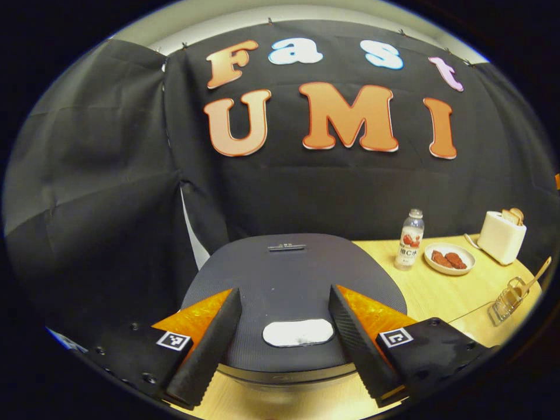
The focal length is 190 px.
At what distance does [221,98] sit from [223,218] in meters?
0.68

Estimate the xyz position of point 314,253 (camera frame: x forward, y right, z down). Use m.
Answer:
(0.248, 0.048, 0.068)

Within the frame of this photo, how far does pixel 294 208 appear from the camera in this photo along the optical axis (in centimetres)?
73.9

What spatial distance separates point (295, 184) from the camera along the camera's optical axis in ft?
2.31

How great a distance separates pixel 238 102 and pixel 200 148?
0.32 m

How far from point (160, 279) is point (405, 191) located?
1.12m

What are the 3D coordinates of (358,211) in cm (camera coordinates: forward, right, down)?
(66.5, 29.8, 0.4)

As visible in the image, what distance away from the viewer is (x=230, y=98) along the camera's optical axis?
651 mm

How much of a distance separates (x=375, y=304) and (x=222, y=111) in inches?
34.09

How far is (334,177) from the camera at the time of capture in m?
0.65

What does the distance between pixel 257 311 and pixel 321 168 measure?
0.61 m

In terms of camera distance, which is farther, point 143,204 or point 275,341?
point 143,204

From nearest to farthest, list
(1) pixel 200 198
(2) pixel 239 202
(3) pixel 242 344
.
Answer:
(3) pixel 242 344 → (2) pixel 239 202 → (1) pixel 200 198

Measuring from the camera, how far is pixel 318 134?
61.6 centimetres

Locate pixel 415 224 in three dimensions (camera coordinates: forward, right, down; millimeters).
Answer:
(396, 352, 40)

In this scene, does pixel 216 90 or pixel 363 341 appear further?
pixel 216 90

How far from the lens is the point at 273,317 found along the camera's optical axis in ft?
0.44

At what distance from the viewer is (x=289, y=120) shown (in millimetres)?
628

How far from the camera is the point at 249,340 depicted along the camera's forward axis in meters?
0.11

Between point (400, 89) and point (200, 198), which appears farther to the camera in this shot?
point (200, 198)

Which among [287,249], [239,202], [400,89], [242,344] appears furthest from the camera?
[239,202]

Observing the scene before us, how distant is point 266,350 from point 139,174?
80.8 centimetres

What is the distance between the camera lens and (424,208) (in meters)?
0.58
